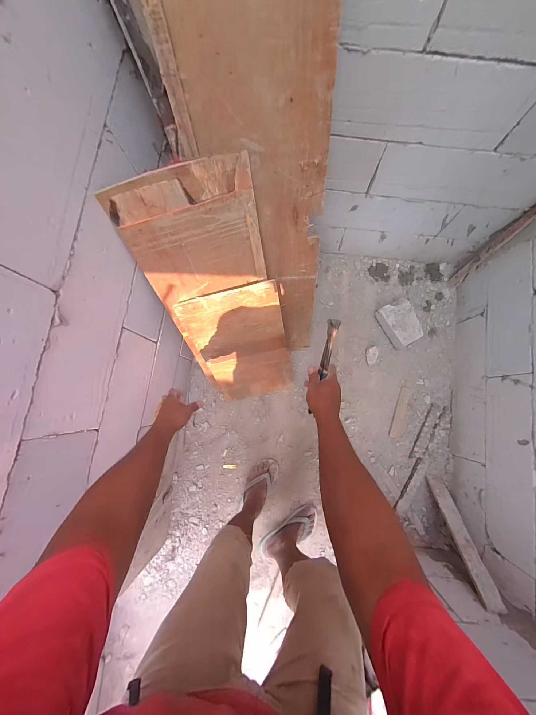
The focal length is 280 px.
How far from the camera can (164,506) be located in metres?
1.120

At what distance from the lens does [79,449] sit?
0.607 m

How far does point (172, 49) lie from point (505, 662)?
147.8 centimetres

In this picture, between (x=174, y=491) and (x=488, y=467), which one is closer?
(x=488, y=467)

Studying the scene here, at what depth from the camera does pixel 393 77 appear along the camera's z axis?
62.1 cm

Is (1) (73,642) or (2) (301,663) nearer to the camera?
(1) (73,642)

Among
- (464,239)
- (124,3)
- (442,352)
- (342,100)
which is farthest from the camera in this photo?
(442,352)

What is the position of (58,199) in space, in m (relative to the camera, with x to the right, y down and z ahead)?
(-0.346, -0.264, 0.478)

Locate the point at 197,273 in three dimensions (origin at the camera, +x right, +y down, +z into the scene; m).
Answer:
(-0.191, -0.237, 0.783)

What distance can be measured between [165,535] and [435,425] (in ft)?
4.078

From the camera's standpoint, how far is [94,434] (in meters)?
0.646

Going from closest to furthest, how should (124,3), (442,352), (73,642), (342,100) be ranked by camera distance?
(73,642) → (124,3) → (342,100) → (442,352)

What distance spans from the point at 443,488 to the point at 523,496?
0.318 m

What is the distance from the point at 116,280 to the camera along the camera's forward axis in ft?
2.133

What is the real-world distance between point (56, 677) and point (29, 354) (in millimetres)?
415

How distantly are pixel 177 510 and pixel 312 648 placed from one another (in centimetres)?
76.1

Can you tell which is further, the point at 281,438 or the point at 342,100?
the point at 281,438

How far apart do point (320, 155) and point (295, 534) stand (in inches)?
49.20

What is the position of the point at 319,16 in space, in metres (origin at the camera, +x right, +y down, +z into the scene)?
(0.091, -0.586, 0.464)

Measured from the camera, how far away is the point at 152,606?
114.7 cm

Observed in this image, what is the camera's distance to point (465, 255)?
1191 millimetres

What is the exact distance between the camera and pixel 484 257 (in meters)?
1.105

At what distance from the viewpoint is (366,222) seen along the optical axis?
3.657 ft
